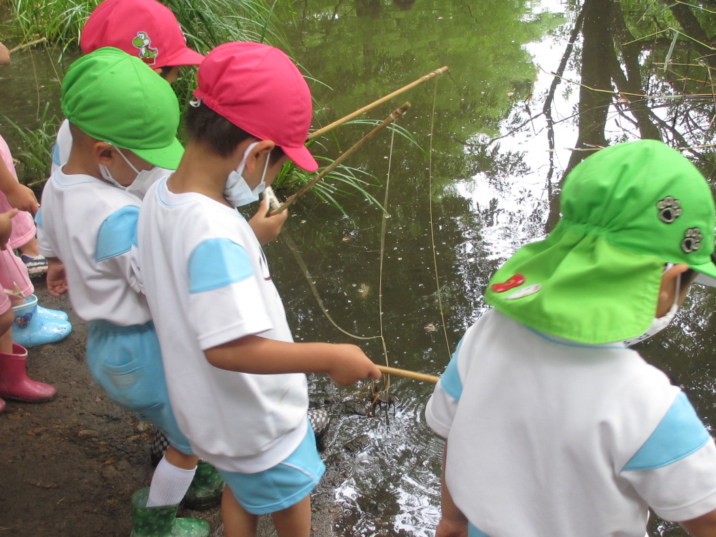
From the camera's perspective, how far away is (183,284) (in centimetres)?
150

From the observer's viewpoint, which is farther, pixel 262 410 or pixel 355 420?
pixel 355 420

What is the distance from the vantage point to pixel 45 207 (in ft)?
6.48

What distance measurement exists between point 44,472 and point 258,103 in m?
1.61

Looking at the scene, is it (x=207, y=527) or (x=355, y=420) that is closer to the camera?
(x=207, y=527)

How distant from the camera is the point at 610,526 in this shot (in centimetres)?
114

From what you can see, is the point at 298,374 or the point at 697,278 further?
the point at 298,374

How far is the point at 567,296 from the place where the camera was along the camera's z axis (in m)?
1.07

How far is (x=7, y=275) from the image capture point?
8.93ft

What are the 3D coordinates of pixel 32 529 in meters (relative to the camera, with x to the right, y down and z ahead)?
(-0.98, 0.79, 2.23)

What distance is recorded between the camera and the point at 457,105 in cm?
468

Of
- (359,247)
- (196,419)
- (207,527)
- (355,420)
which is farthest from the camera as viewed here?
(359,247)

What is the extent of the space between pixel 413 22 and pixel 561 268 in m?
5.13

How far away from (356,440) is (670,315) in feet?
5.19

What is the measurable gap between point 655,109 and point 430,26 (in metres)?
2.00

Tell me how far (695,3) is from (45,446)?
5339mm

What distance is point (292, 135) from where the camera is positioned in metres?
1.54

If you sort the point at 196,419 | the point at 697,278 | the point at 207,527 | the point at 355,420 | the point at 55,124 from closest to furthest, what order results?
the point at 697,278
the point at 196,419
the point at 207,527
the point at 355,420
the point at 55,124

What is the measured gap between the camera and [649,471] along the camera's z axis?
1069 millimetres

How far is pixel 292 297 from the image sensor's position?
3296 mm

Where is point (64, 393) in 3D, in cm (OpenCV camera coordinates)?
(-111, 48, 282)

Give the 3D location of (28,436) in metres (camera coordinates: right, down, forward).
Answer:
(-1.15, 0.59, 2.59)

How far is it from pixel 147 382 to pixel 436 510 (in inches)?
39.0
